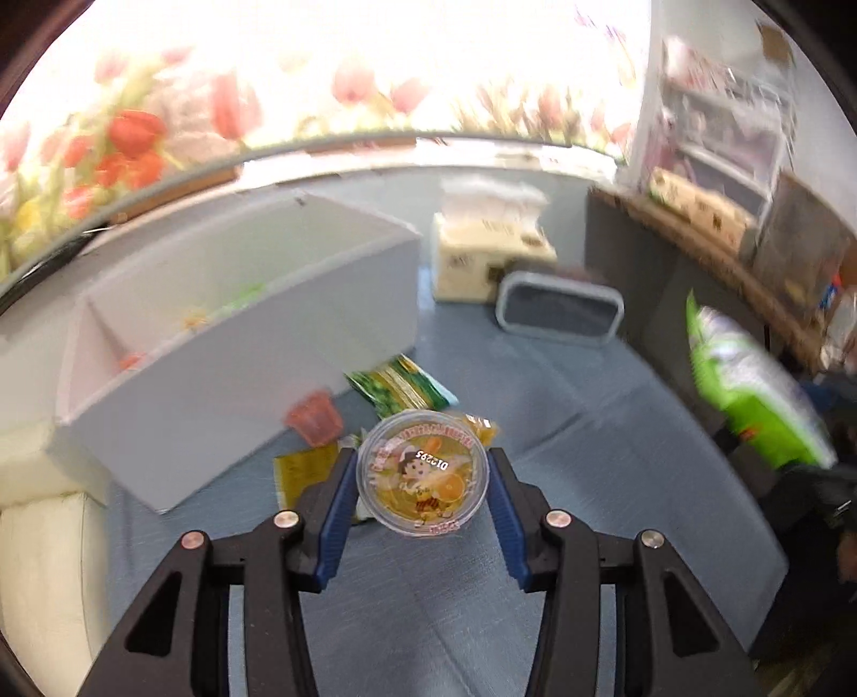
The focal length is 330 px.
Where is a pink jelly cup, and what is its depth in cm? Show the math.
Location: (315, 424)
Endpoints: (302, 398), (325, 444)
Span in pixels = √((325 - 302)² + (444 - 398)²) = 51 px
True span ≈ 3.8 cm
Distance = focal length · true span / span in pixels = 330 · 3.8 / 51 = 24.6 cm
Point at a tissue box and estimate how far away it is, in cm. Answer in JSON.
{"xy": [489, 257], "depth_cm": 33.7}
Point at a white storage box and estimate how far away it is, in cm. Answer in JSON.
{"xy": [225, 343], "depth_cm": 16.6}
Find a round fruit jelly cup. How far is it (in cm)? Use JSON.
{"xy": [422, 472], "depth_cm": 10.4}
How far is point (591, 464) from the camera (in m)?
0.235
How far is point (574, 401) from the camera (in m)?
0.281
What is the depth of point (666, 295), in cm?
101.3
